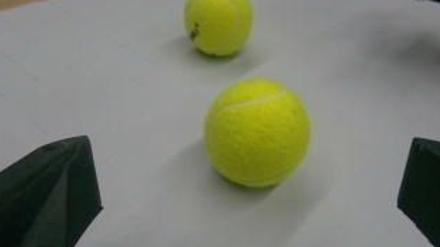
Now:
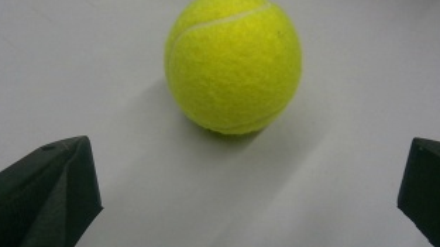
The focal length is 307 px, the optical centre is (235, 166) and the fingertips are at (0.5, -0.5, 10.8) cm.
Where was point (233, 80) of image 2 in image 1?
[259, 144]
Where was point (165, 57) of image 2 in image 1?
[205, 126]
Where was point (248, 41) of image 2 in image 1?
[271, 117]
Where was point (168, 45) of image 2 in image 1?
[208, 118]
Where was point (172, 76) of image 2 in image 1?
[211, 140]
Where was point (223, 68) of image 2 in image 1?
[252, 135]
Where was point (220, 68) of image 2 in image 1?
[250, 135]
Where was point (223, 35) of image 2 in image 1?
[252, 112]
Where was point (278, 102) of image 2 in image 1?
[292, 161]
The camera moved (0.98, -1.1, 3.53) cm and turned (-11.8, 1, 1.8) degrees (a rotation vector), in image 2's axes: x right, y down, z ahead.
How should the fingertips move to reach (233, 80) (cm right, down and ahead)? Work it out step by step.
Match in image 1: (259, 144)
Lens distortion: small
With the camera's turn undone = (259, 144) rotated by (11.8, -1, -1.8) degrees = (253, 78)
Shift in x = 253 − 233 = 20 px
Pixels from centre = 253 − 235 = 18 px
Depth = (focal length × move right − pixels from centre × move ahead) ÷ shift = (307 × 0.98 − 18 × 3.53) ÷ 20 = (300.86 − 63.54) ÷ 20 = 237.32 ÷ 20 = 11.9 cm
Right of the camera = (x − centre x) × depth ÷ focal length = (233 − 235) × 11.9 ÷ 307 = -0.1 cm
Down from the camera = (y − centre y) × depth ÷ focal length = (80 − 166) × 11.9 ÷ 307 = -3.3 cm
From the fingertips = (right, down, depth) − fingertips = (-0.1, -3.3, 11.9) − (0.5, -0.5, 10.8) = (-0.6, -2.8, 1.1) cm
Between the fingers? no
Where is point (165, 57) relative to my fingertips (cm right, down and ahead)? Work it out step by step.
Match in image 1: (205, 126)
Lens distortion: small
With the camera's turn undone = (205, 126) rotated by (11.8, -1, -1.8) degrees = (196, 60)
Shift in x = 196 − 165 = 31 px
Pixels from centre = 196 − 235 = -39 px
Depth = (focal length × move right − pixels from centre × move ahead) ÷ shift = (307 × 0.98 − (-39) × 3.53) ÷ 31 = (300.86 − (-137.67)) ÷ 31 = 438.53 ÷ 31 = 14.1 cm
Right of the camera = (x − centre x) × depth ÷ focal length = (165 − 235) × 14.1 ÷ 307 = -3.2 cm
Down from the camera = (y − centre y) × depth ÷ focal length = (57 − 166) × 14.1 ÷ 307 = -5.0 cm
From the fingertips = (right, down, depth) − fingertips = (-3.2, -5.0, 14.1) − (0.5, -0.5, 10.8) = (-3.7, -4.5, 3.3) cm
Between the fingers? no
